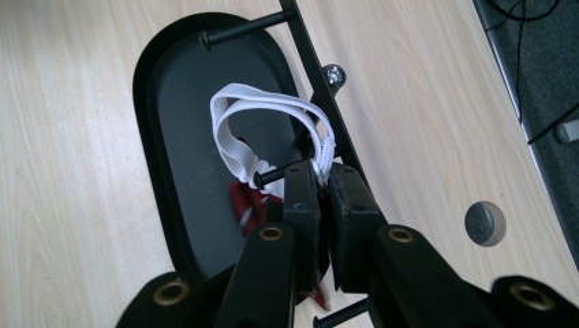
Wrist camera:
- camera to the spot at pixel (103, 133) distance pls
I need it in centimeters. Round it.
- approximately 30 cm
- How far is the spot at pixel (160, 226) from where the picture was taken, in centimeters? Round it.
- approximately 29 cm
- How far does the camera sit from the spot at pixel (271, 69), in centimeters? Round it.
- approximately 32 cm
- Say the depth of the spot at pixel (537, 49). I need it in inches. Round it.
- approximately 48 in
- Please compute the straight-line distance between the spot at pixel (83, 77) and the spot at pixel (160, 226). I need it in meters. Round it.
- approximately 0.18 m
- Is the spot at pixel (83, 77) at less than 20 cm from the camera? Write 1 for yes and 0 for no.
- 0
